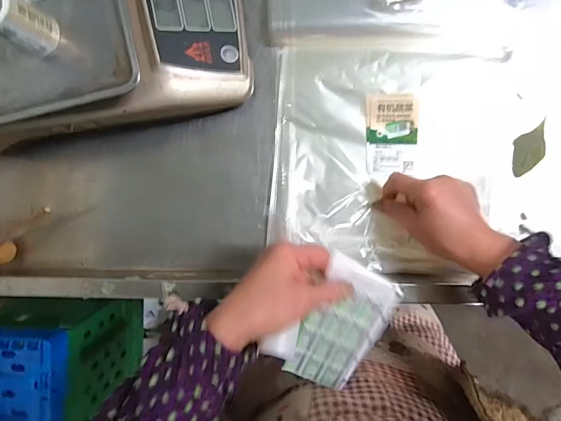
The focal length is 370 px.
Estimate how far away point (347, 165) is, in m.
0.41
